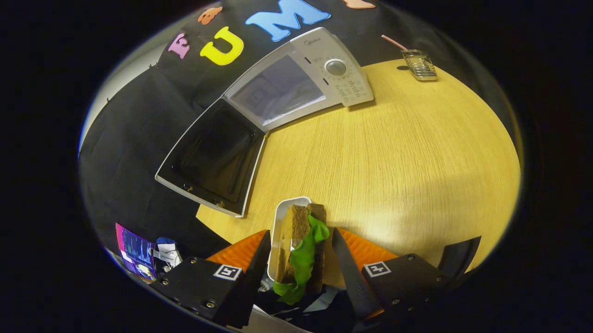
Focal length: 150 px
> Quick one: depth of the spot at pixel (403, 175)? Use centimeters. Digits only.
18.5
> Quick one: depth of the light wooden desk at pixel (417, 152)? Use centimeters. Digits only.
18.2
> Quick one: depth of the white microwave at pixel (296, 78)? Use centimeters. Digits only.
31.7
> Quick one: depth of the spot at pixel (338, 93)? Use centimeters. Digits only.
29.3
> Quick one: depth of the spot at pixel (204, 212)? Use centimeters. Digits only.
64.0
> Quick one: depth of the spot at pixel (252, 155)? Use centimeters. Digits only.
45.3
